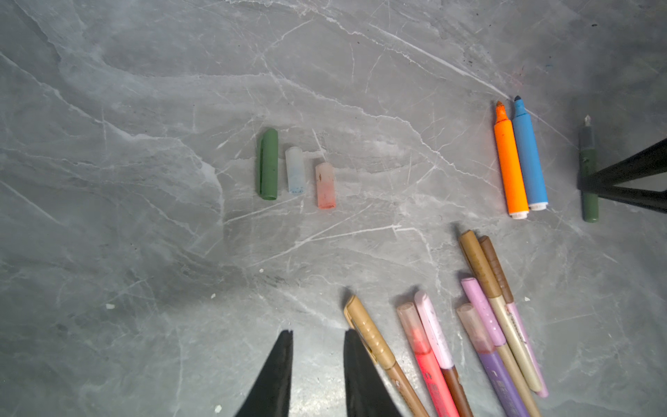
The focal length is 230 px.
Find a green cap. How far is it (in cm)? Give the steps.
Pixel: (267, 149)
Endpoints: (266, 199), (267, 129)
Size in pixels = √((267 - 266)² + (199 - 129)²) = 70 px
Actual size ≈ 5.8 cm
Depth = focal length · actual size / size in pixels = 230 · 5.8 / 70 = 19.1 cm
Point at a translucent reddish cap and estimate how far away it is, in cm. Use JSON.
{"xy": [408, 315], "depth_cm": 19.5}
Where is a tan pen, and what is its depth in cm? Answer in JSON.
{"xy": [478, 262], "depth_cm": 21.0}
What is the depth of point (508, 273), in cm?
23.0
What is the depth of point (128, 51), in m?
0.206
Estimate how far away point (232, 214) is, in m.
0.195
